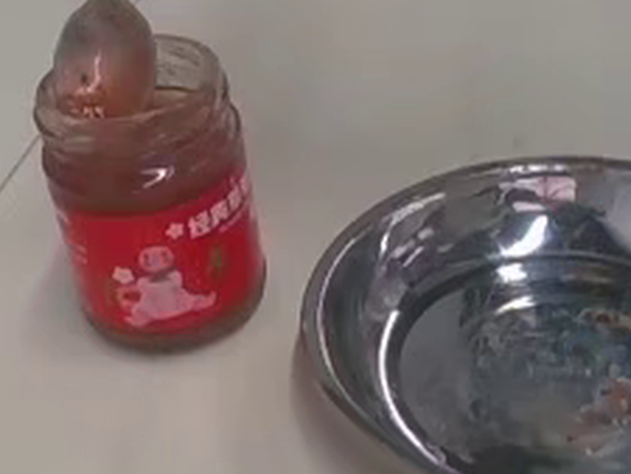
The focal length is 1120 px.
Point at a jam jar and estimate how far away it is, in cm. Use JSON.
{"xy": [152, 183], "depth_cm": 29.3}
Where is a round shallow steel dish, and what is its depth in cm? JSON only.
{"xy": [514, 318], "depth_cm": 31.0}
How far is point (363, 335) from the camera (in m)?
0.302
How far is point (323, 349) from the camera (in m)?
0.288
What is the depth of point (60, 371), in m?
0.327
